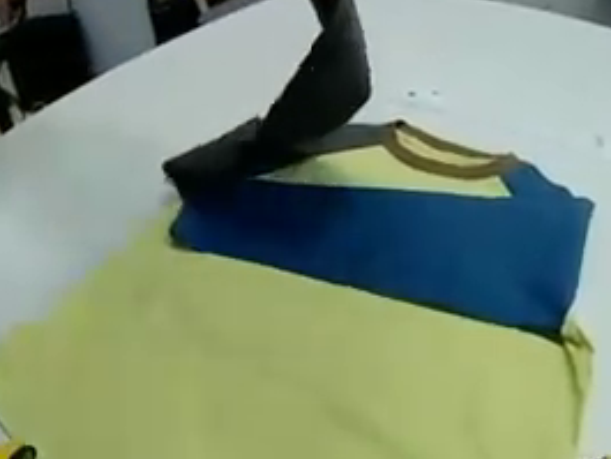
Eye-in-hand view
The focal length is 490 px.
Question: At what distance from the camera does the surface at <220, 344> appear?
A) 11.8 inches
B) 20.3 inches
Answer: A)

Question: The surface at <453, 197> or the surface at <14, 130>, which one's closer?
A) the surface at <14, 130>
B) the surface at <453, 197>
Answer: B)

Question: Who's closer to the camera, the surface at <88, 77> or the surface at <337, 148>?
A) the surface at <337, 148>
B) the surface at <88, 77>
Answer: A)

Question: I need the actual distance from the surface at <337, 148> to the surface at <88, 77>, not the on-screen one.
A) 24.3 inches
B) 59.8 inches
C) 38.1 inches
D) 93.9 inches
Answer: D)

